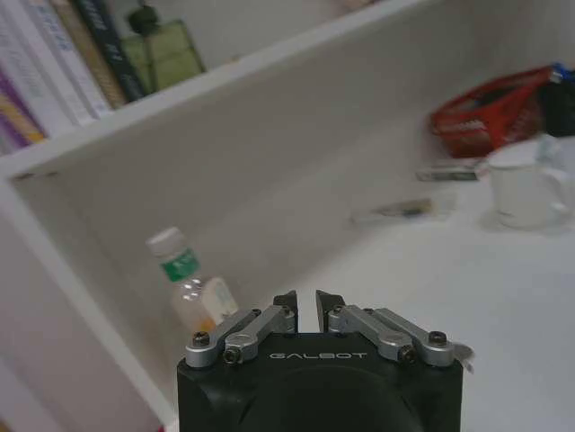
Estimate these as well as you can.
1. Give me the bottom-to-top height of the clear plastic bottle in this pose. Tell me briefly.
I'd say 7.7 inches.
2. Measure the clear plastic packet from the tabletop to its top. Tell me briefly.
It stands 0.7 inches high.
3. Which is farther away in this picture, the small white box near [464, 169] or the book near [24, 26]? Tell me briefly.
The small white box is the farther one.
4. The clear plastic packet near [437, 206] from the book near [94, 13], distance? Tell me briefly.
Close to 23.0 inches.
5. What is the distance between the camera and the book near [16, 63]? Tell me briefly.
I'd estimate 14.4 inches.
